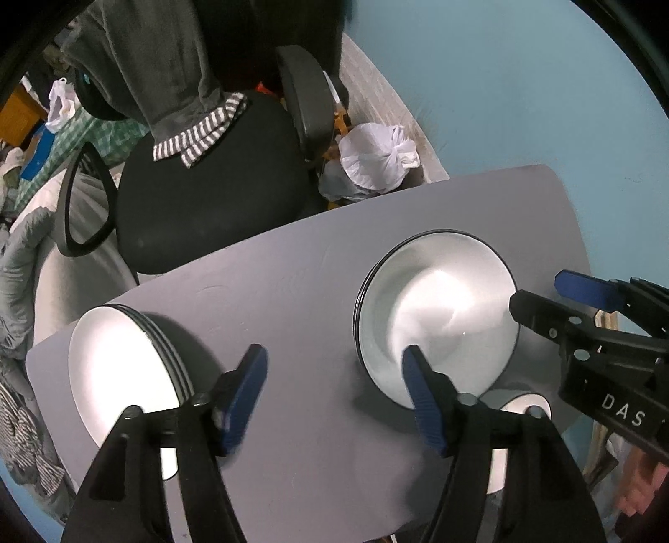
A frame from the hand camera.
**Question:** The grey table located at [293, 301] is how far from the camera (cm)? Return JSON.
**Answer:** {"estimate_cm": 20.8}

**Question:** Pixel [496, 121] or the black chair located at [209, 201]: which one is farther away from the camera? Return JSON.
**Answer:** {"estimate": "black chair located at [209, 201]"}

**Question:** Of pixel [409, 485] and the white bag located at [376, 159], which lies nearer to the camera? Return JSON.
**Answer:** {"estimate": "pixel [409, 485]"}

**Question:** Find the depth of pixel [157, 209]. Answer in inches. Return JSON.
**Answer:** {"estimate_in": 16.4}

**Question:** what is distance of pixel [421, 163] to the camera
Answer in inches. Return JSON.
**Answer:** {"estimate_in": 22.7}

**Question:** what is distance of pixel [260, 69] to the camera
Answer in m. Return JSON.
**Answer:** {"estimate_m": 0.516}

